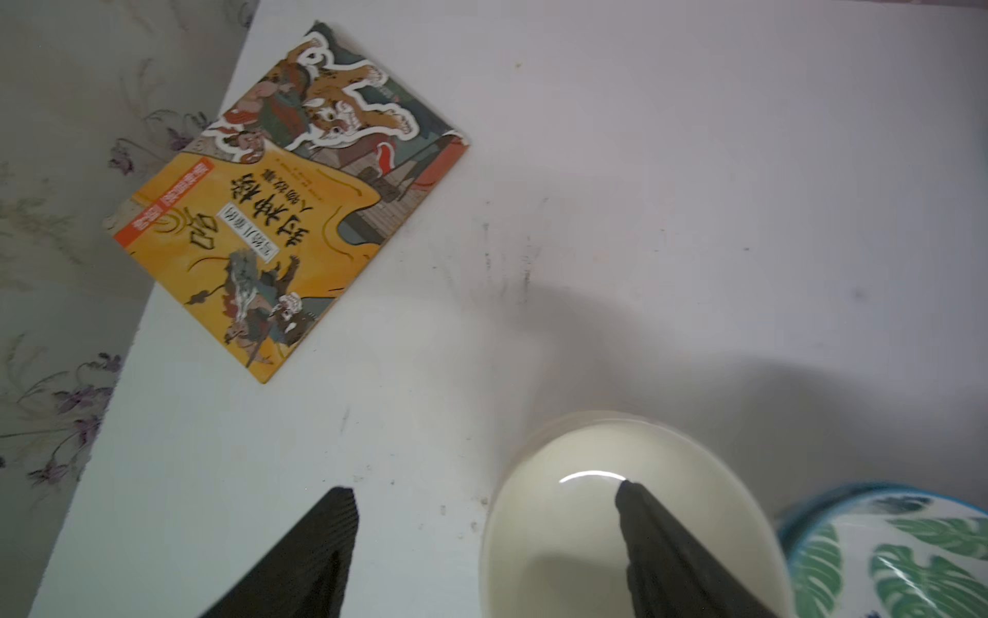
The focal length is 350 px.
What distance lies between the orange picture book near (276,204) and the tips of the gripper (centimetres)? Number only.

26.9

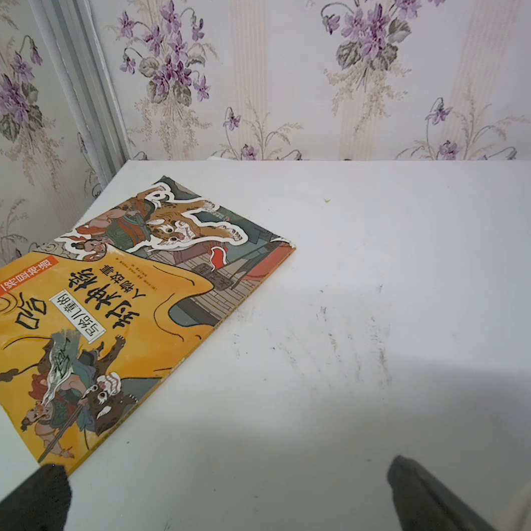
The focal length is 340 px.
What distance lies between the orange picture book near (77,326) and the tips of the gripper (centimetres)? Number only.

18.6

